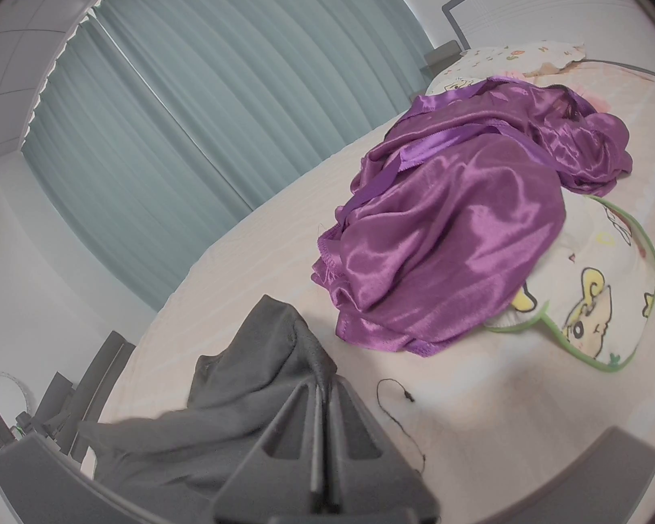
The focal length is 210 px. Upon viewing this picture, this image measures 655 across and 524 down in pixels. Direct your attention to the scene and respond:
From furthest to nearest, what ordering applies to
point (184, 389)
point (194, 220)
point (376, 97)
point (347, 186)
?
point (194, 220), point (376, 97), point (347, 186), point (184, 389)

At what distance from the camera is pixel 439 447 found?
7.0 centimetres

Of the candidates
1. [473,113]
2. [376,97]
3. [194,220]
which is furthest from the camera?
[194,220]

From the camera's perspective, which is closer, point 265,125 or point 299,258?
point 299,258

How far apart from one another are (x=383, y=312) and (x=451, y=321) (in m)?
0.035

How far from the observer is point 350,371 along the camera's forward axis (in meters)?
0.129

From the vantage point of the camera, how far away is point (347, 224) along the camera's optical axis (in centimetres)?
15.9

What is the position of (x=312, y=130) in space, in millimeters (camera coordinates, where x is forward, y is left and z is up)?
(1215, 88, 843)

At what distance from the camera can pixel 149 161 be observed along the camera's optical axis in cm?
115.3

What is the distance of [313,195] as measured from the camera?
550 millimetres

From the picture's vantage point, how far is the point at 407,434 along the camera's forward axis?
8.3 cm

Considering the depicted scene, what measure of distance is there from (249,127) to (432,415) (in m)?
1.523

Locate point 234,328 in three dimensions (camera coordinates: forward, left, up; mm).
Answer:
(257, 124, -88)

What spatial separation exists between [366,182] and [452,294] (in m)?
0.110

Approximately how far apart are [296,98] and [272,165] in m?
0.458

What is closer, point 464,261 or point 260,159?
point 464,261

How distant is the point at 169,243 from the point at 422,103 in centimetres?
196.1

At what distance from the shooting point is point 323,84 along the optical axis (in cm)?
107.5

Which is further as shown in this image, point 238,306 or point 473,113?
point 238,306

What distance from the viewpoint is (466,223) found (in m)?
0.081

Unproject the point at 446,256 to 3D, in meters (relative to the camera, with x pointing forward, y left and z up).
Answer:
(0.088, -0.054, 0.003)

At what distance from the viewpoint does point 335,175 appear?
58.4cm

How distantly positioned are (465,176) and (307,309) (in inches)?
6.69
